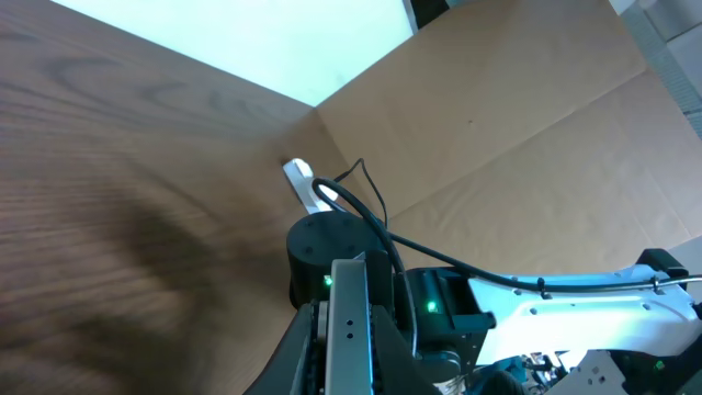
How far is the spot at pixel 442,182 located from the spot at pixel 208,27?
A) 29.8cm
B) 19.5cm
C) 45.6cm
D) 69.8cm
D) 69.8cm
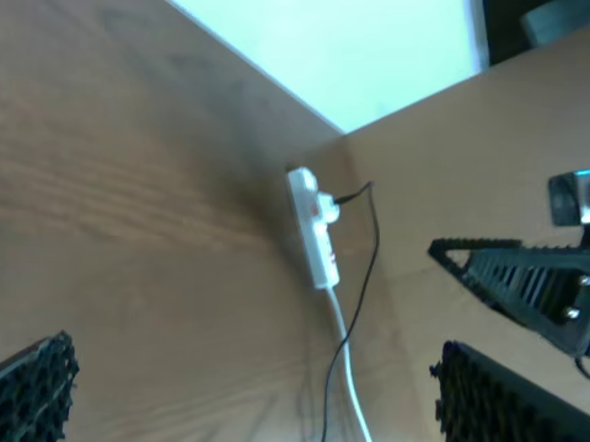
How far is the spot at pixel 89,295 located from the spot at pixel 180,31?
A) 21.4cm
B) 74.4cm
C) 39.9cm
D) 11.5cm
C) 39.9cm
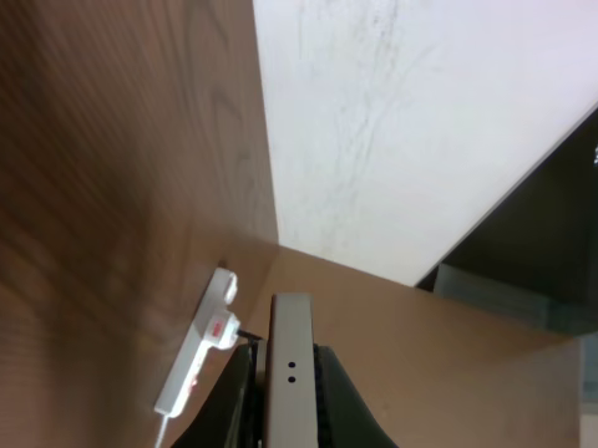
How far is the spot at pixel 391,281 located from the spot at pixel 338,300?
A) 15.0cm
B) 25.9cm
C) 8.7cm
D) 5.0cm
A) 15.0cm
